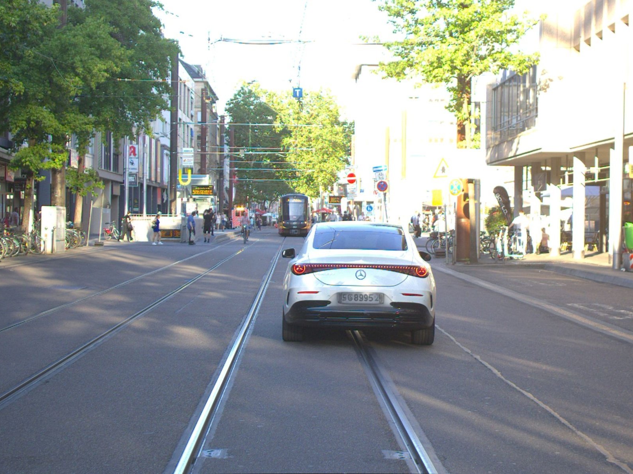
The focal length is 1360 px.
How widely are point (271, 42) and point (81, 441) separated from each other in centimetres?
4101

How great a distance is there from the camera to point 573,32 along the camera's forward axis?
4777cm

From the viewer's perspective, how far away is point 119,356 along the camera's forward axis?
1459cm

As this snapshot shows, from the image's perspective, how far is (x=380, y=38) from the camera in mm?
44988

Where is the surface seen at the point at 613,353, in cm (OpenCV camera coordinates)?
(358, 140, 1640)

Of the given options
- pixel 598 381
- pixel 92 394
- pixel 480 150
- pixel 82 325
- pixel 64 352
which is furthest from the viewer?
pixel 480 150

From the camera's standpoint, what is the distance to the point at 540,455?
8.91 m

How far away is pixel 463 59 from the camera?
4323cm

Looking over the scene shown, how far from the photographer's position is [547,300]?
26732 mm

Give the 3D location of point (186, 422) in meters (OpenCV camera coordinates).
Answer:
(-0.96, 1.36, 10.05)

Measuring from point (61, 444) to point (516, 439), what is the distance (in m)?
3.10

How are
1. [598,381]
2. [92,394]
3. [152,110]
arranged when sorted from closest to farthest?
[92,394] → [598,381] → [152,110]

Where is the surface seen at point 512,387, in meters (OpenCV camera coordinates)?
(1.80, 1.38, 12.49)

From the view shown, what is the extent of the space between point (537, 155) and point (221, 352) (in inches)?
1499

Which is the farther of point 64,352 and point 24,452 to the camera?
point 64,352

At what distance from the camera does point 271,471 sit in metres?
8.06

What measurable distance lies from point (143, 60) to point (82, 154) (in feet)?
31.5

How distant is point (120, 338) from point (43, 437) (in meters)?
7.27

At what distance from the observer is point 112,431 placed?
946cm

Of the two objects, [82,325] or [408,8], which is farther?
[408,8]

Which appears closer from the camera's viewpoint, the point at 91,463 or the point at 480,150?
the point at 91,463

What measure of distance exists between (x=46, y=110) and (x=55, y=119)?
0.55 metres

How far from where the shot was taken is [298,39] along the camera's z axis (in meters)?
49.1
